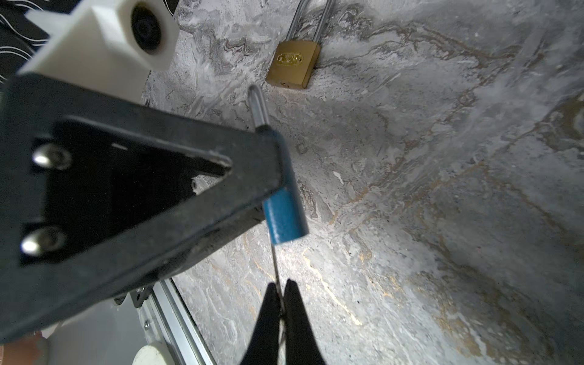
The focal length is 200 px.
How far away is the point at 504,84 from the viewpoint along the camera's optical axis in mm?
139

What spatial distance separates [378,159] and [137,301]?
399 millimetres

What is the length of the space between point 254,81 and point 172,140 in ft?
0.80

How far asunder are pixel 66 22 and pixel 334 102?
18.9cm

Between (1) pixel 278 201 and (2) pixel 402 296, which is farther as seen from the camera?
(2) pixel 402 296

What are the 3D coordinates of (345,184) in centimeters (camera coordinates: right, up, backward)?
(5.9, -0.6, -18.7)

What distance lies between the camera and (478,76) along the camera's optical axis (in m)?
0.15

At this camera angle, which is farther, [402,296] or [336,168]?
[336,168]

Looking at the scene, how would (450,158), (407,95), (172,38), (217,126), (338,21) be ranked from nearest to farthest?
(217,126) → (172,38) → (450,158) → (407,95) → (338,21)

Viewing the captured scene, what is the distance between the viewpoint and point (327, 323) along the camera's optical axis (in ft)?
0.58

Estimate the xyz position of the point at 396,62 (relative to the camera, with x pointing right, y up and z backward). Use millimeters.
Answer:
(102, 96, -180)

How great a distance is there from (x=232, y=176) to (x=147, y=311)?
37.2 centimetres

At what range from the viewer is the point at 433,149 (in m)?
0.15

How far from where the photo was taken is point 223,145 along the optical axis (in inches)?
2.39

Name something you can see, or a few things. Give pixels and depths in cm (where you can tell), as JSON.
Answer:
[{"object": "brass-gold padlock", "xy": [293, 64], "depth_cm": 22.4}, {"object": "key", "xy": [274, 265]}]

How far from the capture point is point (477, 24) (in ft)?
0.50

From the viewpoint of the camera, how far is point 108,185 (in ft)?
0.23

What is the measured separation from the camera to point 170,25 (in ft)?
0.38
